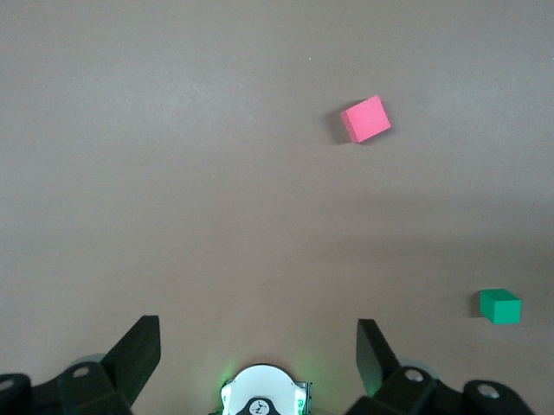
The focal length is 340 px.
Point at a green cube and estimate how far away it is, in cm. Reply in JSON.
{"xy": [499, 304], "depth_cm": 64.7}
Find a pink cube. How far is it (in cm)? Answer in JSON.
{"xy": [366, 120], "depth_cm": 56.5}
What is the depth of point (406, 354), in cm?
72.4
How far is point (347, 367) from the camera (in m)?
0.734
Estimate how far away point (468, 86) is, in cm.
60.5
